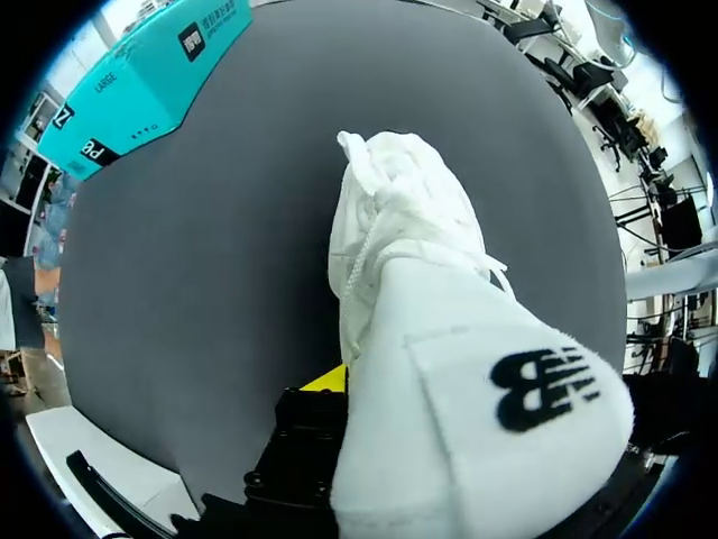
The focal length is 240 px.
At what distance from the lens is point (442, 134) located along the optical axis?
0.666ft

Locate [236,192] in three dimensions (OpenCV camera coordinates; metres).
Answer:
(-0.106, -0.073, 0.180)

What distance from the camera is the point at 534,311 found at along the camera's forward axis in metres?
0.18

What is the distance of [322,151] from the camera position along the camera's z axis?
0.625ft

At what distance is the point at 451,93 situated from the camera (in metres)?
0.22

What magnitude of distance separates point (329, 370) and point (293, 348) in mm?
31

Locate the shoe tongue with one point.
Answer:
[482,393]

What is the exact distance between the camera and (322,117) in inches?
7.75

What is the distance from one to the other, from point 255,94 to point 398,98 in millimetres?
167

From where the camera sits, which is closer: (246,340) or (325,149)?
(246,340)

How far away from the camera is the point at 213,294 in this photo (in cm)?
16.7

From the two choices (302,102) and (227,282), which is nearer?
(227,282)

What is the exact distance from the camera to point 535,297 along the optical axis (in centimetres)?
18.5

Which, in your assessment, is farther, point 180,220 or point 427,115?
point 427,115

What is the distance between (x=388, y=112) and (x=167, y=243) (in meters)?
0.25

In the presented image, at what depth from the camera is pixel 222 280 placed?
169 mm

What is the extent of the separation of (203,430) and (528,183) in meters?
0.42

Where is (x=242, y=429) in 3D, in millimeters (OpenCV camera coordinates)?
(-95, 129, 151)
